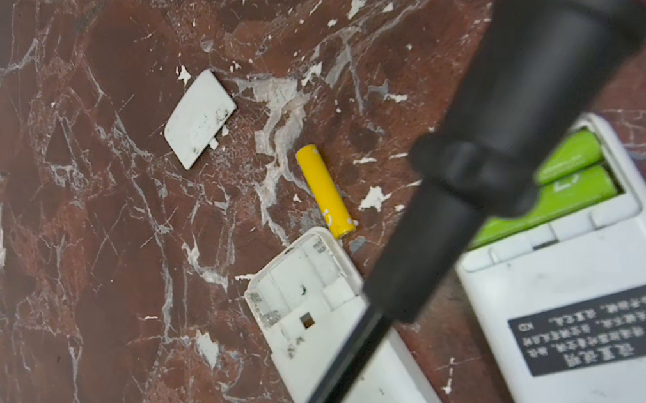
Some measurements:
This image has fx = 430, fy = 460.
pixel (314, 263) → pixel (633, 363) length (inches):
4.2
pixel (204, 243) distance to camera (inches):
9.7
lens-to-pixel (132, 99) distance (inches):
11.2
pixel (358, 219) vs pixel (633, 363) farther:
pixel (358, 219)
closest between pixel (314, 263) and pixel (469, 271):
pixel (469, 271)
distance camera to pixel (331, 45) (inches):
8.5
